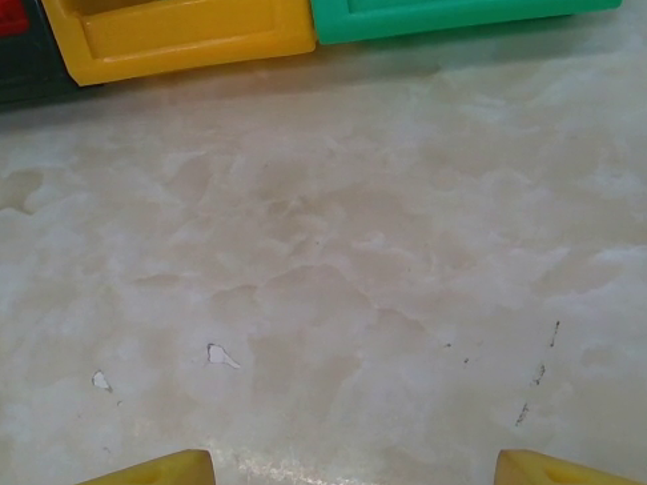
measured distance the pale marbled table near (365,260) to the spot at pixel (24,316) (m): 0.158
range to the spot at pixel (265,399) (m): 0.190
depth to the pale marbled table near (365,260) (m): 0.206
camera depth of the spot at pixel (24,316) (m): 0.241
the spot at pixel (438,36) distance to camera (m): 0.249
